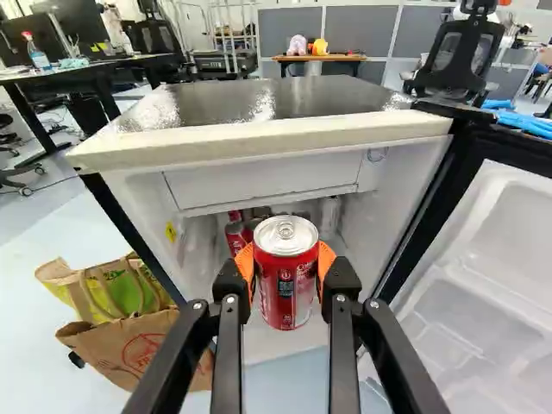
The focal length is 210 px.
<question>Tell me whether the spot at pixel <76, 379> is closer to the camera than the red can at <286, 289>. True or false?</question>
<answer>False.</answer>
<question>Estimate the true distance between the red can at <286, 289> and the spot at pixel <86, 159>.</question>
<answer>9.0 inches.</answer>
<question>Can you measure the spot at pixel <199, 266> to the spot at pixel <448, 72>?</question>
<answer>75.1 inches.</answer>
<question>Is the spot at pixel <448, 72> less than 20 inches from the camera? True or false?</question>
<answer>False.</answer>
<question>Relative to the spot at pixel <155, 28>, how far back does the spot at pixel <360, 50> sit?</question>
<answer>25.1 inches.</answer>
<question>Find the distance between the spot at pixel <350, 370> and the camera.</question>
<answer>3.5 inches.</answer>
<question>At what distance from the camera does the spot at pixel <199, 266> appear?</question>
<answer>17.4 inches.</answer>
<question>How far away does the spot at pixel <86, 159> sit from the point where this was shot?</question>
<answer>7.7 inches.</answer>
